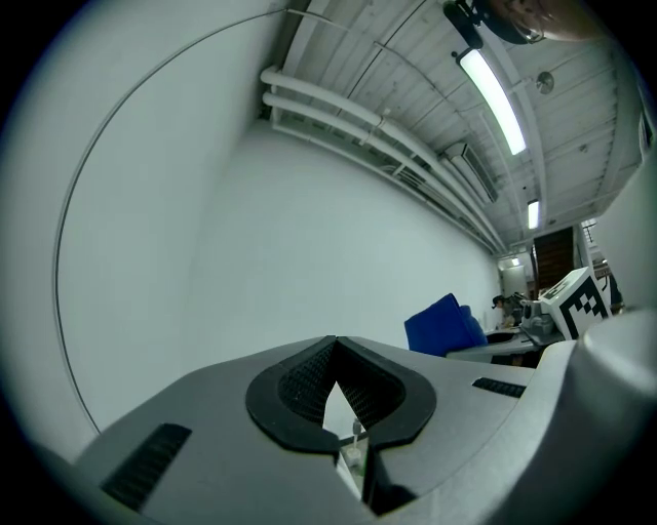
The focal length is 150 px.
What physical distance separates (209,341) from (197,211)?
0.722 metres

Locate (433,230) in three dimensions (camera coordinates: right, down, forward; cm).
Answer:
(133.4, -40.9, 180.7)

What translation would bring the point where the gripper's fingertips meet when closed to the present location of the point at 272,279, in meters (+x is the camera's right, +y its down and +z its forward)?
(-0.371, 0.058, 0.792)

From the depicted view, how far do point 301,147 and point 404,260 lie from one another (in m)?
1.438

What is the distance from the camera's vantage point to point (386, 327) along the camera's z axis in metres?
1.188

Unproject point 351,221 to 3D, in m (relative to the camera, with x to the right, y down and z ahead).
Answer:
(0.158, -0.322, 1.239)

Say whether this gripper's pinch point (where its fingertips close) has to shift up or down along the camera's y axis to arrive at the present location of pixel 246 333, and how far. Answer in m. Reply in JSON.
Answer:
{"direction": "down", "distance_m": 0.364}

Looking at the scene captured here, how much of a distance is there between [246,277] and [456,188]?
7.237ft

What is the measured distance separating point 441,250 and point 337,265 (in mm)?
1590

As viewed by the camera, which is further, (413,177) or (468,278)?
(468,278)

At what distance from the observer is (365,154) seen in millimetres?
1390

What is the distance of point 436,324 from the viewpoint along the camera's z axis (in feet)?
0.555

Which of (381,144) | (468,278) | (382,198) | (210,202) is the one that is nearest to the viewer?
(210,202)

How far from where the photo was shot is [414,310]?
1365 mm

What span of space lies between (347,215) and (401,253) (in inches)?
25.88

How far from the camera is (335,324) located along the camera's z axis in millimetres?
1014

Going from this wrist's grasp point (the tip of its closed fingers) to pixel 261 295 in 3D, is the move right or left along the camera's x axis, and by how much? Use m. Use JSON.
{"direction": "left", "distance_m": 0.427}

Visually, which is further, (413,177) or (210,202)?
(413,177)

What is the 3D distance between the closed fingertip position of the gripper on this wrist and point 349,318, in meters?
1.030

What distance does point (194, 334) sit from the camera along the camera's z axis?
63.8 centimetres

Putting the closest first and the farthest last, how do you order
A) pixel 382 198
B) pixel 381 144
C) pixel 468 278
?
pixel 381 144 → pixel 382 198 → pixel 468 278

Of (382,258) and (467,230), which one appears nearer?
(382,258)

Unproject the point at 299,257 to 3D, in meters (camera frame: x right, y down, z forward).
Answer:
(-0.217, -0.021, 1.002)

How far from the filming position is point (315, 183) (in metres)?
1.166

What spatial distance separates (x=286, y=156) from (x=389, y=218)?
43.11 inches

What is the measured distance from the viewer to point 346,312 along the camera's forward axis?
1.067 metres

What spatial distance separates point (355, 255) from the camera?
3.904 feet
